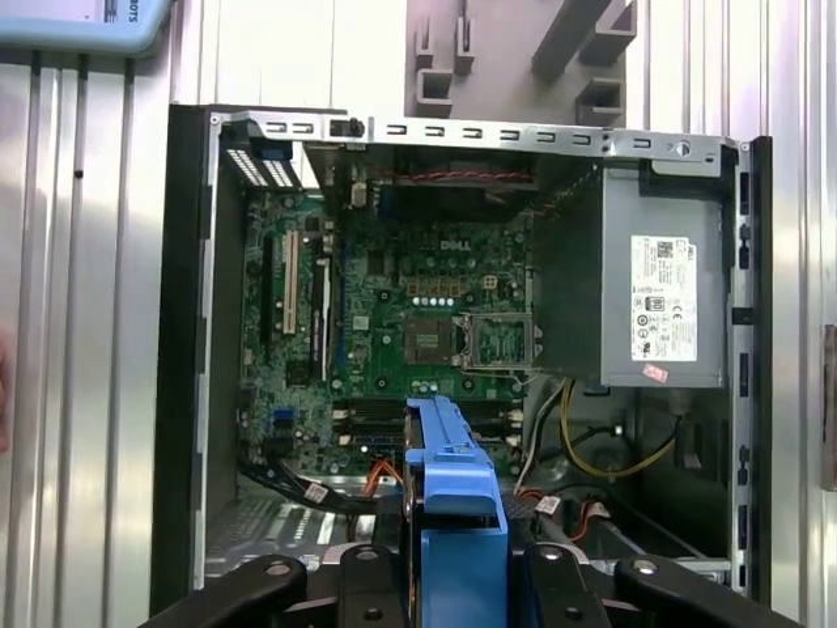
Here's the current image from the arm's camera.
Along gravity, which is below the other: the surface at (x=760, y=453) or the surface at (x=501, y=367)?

The surface at (x=501, y=367) is lower.

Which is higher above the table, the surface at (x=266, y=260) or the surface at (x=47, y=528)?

The surface at (x=266, y=260) is higher.

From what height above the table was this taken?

The camera is at 47.0 cm.

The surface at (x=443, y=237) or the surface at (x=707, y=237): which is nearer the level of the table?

The surface at (x=443, y=237) is lower.

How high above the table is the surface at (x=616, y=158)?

Its height is 16.6 cm.

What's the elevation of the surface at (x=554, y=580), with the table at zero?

It's 36.9 cm up.

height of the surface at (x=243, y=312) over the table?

It's 2.0 cm up.

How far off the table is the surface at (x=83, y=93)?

Its height is 0.0 cm.

